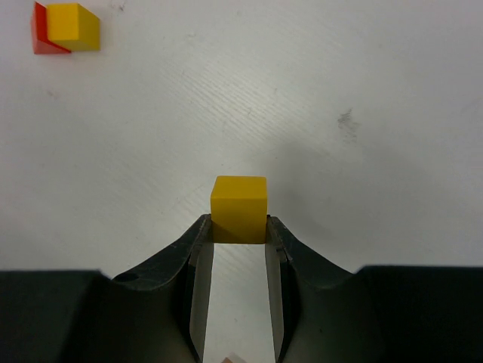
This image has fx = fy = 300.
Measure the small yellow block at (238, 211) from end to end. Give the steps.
Real span ≈ 3.3 cm
Opposite edges: (238, 176), (238, 243)
Span in pixels = 243 − 176 = 67 px
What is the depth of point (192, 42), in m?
0.221
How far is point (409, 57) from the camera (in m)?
0.202
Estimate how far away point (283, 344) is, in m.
0.079
